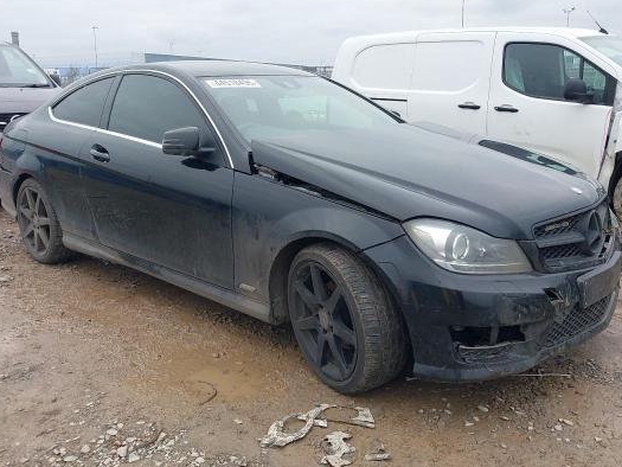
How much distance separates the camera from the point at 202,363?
3542 mm

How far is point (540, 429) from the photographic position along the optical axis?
2.87m

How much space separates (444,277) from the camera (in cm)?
269

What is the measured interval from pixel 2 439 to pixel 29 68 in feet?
21.4

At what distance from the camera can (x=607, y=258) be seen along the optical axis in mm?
3136

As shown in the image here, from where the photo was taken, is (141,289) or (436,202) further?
(141,289)

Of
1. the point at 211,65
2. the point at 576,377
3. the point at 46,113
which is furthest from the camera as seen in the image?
the point at 46,113

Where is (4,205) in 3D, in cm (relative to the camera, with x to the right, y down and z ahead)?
(-250, -23, 548)

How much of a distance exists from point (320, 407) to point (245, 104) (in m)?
1.76

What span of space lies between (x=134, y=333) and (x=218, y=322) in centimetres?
49

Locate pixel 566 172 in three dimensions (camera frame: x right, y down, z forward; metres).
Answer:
(1.37, -0.33, 3.52)

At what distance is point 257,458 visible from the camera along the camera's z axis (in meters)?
2.70

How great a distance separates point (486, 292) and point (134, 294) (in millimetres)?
2702

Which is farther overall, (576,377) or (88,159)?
(88,159)

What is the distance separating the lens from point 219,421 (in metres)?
2.96

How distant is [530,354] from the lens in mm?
2805

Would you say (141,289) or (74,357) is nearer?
(74,357)

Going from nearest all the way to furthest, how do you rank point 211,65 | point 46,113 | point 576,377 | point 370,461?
point 370,461 → point 576,377 → point 211,65 → point 46,113

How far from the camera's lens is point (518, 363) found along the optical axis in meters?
2.78

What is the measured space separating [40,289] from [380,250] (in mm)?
2875

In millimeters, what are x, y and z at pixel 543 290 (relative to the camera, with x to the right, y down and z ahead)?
(961, 238, 2735)

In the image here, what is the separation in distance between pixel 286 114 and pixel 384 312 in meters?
1.53

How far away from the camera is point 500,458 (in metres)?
2.69
